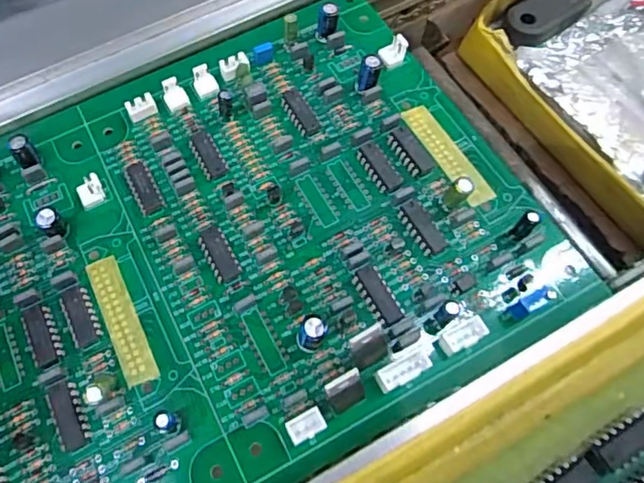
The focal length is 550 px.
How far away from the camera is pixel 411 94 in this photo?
0.207m

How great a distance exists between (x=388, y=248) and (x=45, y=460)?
11.9 cm

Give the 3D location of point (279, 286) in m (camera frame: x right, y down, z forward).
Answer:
(-0.014, 0.013, 0.176)

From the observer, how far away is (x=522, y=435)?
0.153 meters

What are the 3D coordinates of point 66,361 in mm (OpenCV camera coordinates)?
(-78, 36, 162)

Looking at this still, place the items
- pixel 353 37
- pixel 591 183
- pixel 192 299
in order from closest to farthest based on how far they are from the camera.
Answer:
pixel 192 299 < pixel 353 37 < pixel 591 183

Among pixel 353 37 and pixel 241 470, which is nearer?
pixel 241 470

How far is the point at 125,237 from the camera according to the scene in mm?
179

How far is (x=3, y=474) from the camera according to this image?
0.151 meters

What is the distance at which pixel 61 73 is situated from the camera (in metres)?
0.192

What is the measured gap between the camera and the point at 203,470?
0.512ft

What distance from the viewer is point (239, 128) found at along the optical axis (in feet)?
0.644

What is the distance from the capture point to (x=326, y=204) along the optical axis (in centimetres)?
18.8

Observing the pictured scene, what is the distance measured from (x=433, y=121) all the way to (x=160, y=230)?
10.5 cm

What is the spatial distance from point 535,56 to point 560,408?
231 mm

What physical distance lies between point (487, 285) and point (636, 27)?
24.3 centimetres

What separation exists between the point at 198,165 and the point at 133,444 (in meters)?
0.091

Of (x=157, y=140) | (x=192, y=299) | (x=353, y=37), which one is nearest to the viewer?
(x=192, y=299)

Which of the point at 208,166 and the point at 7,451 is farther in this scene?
the point at 208,166

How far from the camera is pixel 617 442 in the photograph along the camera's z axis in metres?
0.148

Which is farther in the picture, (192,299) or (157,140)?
(157,140)

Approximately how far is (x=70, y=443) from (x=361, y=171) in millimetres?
124

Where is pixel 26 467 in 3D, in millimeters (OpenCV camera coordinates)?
(-83, 63, 152)
